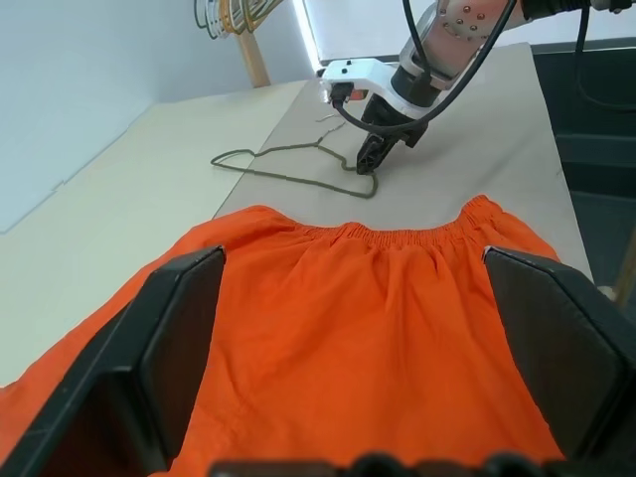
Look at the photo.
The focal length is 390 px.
What's the depth of the spot at pixel (243, 158) in this frame? No need to be exact.
Answer:
0.61 m
What's the depth of the spot at pixel (269, 291) in this frame? No need to be exact.
Answer:
0.35 m
What's the depth of the spot at pixel (376, 398) in this frame? No need to be exact.
Answer:
0.26 m
What's the depth of the spot at pixel (321, 183) in this frame? No need to be exact.
Answer:
0.49 m
What's the depth of the spot at pixel (433, 249) in this frame? No need to be exact.
Answer:
0.33 m
